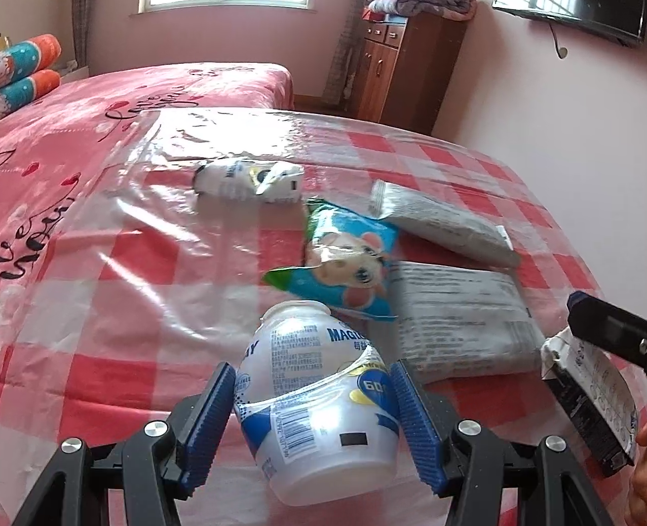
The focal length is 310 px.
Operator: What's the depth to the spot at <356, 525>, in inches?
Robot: Maybe 4.2in.
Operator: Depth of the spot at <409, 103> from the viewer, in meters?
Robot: 1.432m or so.
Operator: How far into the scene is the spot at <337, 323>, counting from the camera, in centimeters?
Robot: That's 13.1cm.
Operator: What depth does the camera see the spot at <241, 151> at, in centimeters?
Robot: Close to 31.5cm.
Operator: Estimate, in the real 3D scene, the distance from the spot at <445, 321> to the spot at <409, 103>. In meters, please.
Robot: The distance is about 1.576m.
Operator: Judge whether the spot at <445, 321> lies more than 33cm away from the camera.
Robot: nope
